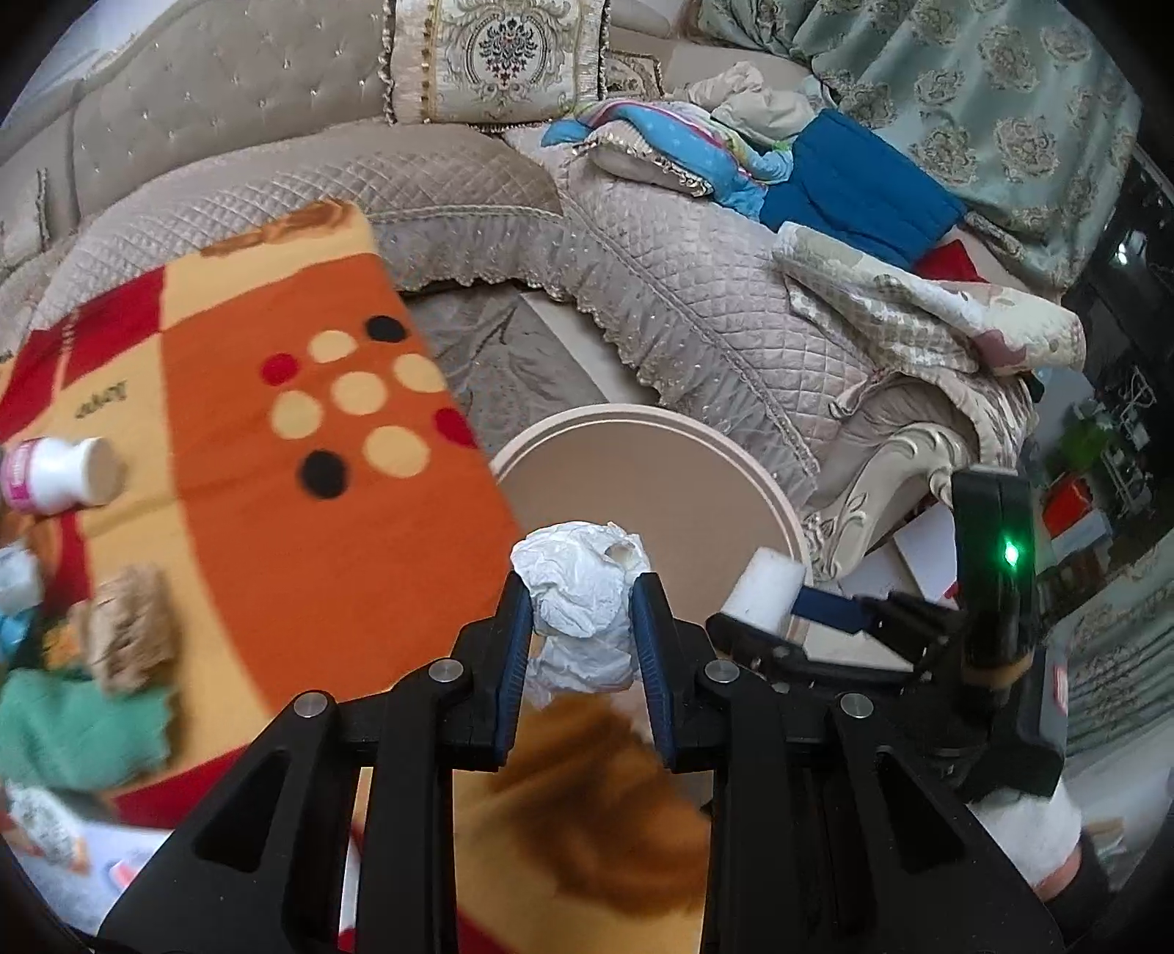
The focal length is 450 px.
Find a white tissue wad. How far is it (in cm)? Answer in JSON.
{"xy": [577, 568], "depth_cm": 12.2}
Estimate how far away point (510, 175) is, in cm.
85.9
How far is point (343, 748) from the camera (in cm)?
6.5
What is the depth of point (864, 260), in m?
0.486
